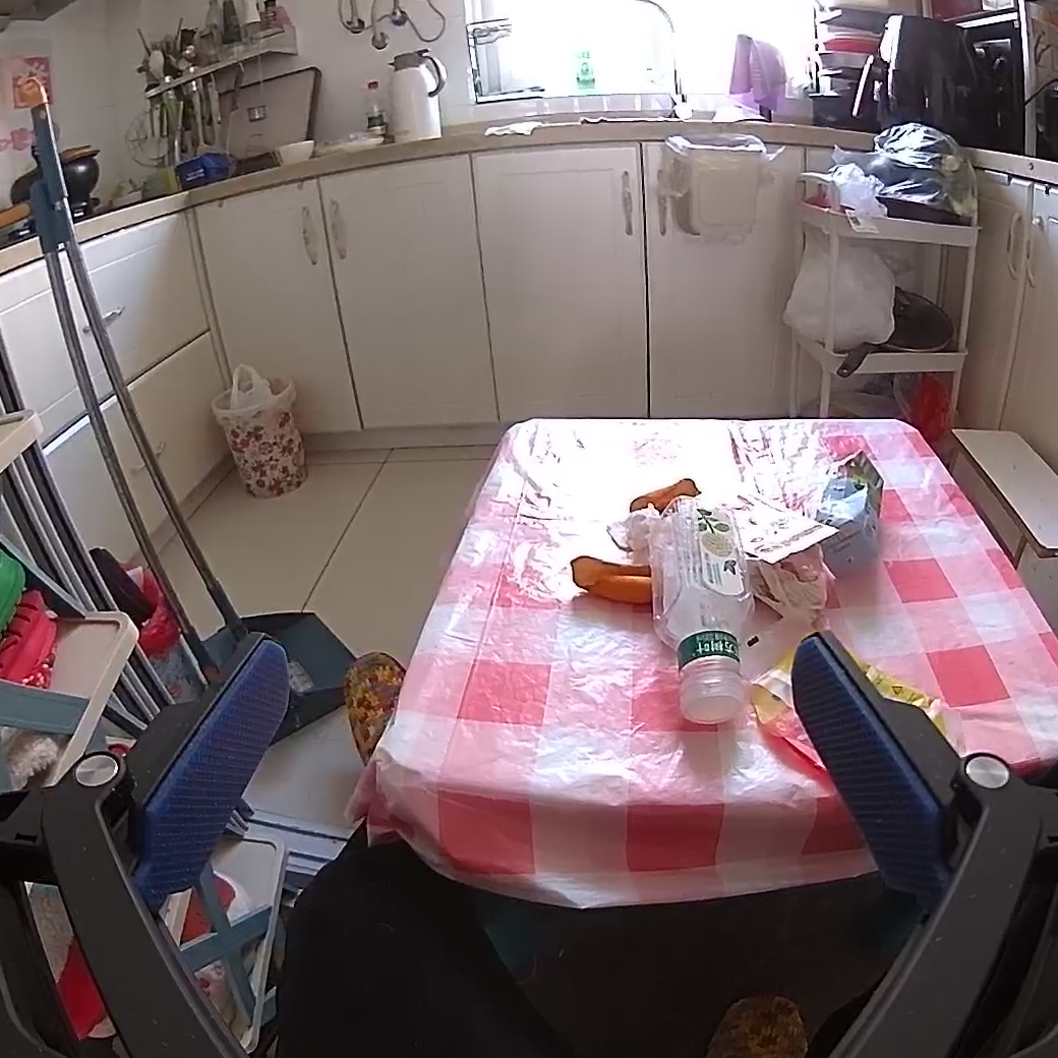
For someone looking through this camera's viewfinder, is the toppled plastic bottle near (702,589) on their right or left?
Right.
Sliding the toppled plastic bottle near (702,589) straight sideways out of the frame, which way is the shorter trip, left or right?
Right.
